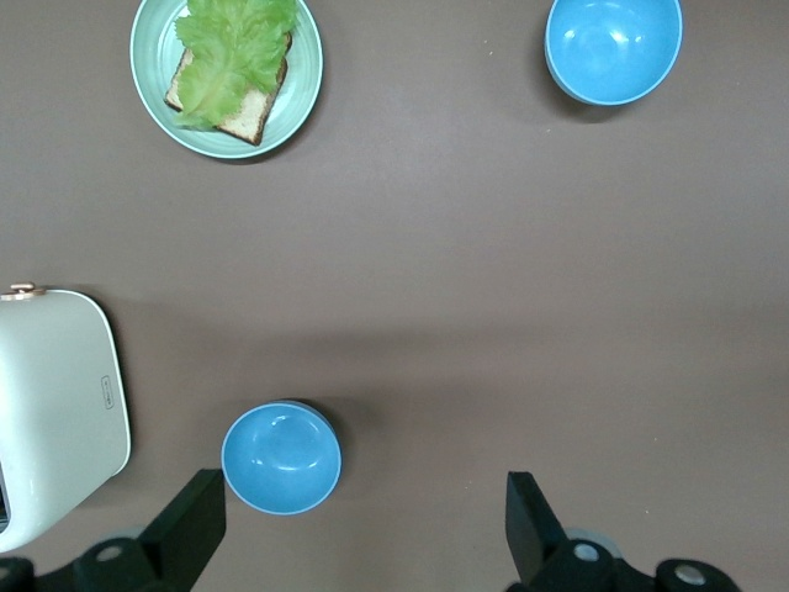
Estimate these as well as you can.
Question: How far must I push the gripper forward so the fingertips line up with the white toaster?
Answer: 11.5 in.

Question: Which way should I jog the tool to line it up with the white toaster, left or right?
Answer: Left.

